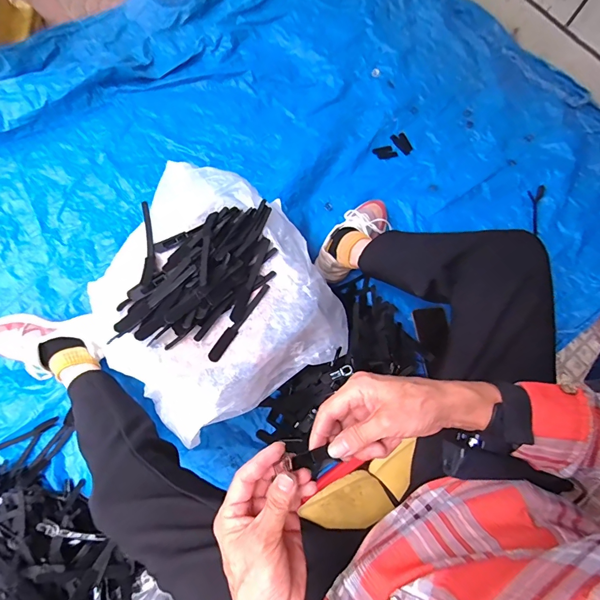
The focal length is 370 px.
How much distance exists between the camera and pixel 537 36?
3.588ft

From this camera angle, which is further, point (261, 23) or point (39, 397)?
point (261, 23)

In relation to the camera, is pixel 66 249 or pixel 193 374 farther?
pixel 66 249

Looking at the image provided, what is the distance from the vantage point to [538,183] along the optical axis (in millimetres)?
987

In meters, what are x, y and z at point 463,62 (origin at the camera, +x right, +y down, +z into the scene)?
(0.495, -0.718, 1.131)

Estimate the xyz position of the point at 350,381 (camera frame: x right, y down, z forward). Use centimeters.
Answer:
(4.4, 7.2, 32.8)

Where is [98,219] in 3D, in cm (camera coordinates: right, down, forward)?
(-48.7, -19.5, 90.1)

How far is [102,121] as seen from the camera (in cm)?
99.3

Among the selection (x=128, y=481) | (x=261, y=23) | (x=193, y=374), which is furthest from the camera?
(x=261, y=23)

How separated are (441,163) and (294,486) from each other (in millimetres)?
949

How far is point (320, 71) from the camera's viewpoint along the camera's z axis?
3.519 ft

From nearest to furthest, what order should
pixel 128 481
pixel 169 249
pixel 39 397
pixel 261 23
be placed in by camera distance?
pixel 128 481 → pixel 169 249 → pixel 39 397 → pixel 261 23

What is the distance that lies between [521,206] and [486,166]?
0.141m

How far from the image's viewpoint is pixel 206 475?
29.01 inches

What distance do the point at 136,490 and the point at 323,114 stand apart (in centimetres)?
96.3

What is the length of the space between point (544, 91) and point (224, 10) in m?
0.983

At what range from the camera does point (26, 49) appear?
39.45 inches

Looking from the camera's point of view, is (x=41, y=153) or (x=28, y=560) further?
(x=41, y=153)

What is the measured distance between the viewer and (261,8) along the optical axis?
1098 mm

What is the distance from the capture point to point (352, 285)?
87.0cm

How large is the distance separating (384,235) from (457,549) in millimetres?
528

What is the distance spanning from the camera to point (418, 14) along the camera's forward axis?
44.29 inches

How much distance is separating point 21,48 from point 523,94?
142.4 centimetres
